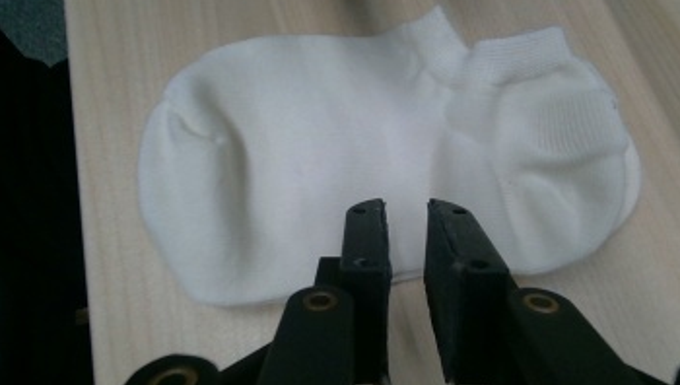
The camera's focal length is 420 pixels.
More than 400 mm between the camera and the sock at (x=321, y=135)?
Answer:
no
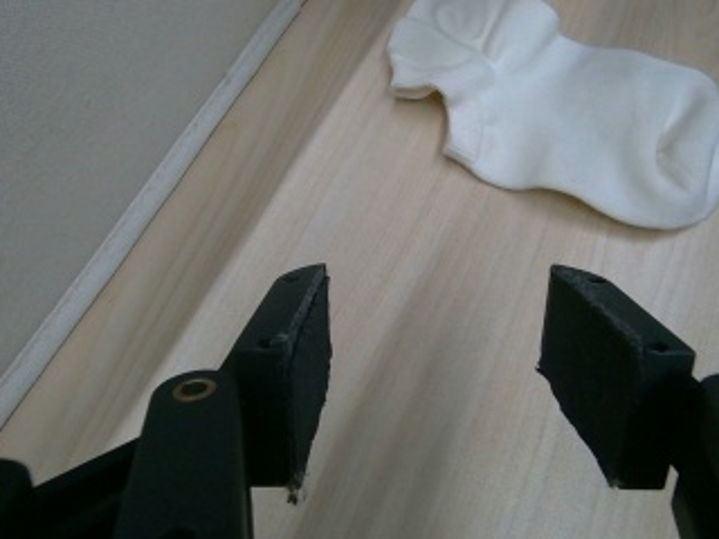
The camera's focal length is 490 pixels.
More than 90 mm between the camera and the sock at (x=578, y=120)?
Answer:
yes
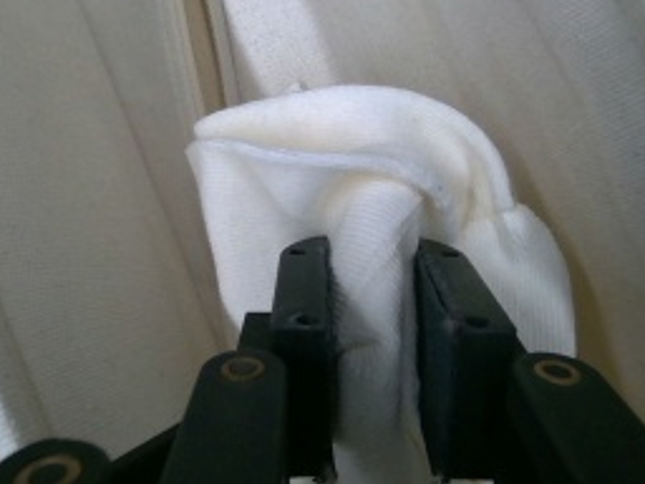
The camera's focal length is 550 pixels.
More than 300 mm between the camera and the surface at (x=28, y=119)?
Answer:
no
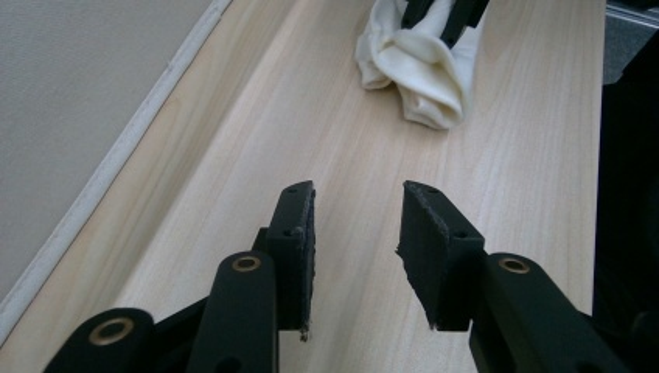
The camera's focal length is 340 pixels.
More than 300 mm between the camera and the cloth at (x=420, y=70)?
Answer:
no
